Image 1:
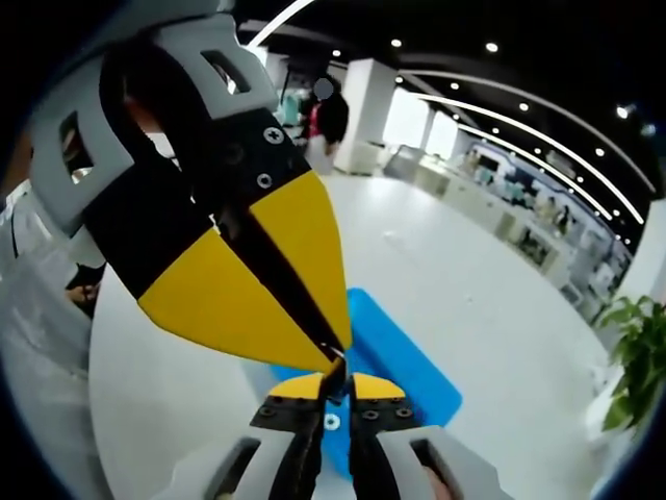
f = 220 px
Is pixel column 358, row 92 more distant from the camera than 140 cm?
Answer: Yes.
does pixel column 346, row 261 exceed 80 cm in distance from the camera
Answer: No.
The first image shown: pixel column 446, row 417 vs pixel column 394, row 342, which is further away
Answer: pixel column 394, row 342
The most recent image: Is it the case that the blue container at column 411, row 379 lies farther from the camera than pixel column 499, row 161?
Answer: No.
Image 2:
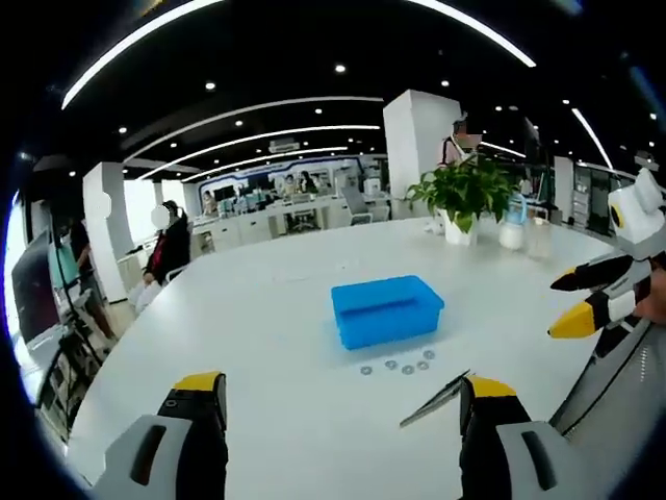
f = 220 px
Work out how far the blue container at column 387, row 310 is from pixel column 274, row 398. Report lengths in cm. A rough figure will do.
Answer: 26
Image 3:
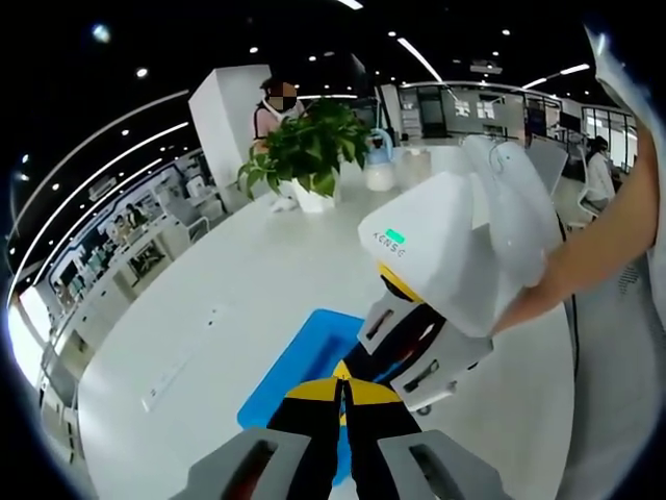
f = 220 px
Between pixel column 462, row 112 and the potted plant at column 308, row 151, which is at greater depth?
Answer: pixel column 462, row 112
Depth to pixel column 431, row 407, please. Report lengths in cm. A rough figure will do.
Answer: 19
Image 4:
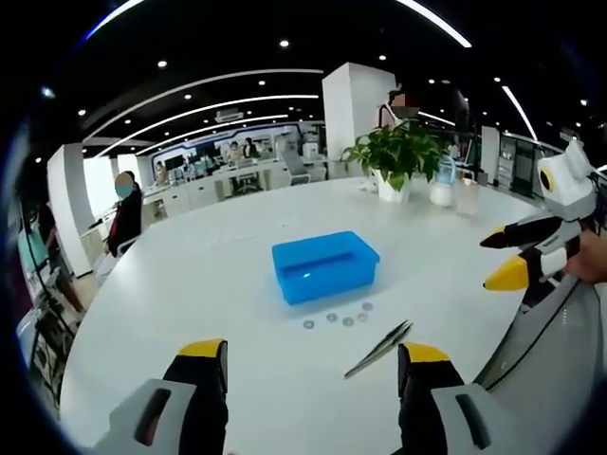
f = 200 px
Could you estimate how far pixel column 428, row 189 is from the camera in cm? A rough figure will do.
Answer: 94
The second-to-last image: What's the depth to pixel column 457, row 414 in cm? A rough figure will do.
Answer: 17
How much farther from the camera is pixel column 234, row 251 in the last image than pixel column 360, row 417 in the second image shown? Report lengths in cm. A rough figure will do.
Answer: 29
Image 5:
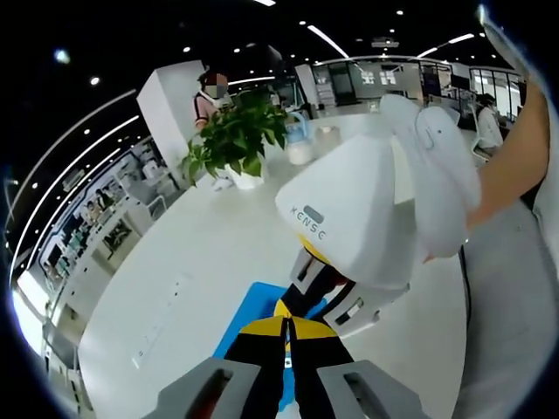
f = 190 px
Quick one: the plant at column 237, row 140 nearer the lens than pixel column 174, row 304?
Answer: No.
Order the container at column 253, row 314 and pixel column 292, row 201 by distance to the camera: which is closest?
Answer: pixel column 292, row 201
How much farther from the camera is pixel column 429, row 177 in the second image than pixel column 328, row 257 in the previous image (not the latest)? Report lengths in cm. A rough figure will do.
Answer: 33
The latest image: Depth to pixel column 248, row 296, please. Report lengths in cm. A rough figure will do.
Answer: 27
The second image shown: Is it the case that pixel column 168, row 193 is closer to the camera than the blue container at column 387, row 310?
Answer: No.
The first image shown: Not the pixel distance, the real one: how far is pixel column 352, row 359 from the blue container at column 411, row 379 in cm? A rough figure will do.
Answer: 7
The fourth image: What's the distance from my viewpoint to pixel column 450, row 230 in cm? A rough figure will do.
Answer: 50
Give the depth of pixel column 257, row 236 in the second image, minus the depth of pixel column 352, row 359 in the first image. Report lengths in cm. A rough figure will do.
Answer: 237
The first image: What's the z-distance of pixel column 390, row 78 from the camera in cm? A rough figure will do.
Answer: 286
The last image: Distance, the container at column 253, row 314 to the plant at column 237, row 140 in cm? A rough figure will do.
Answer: 44
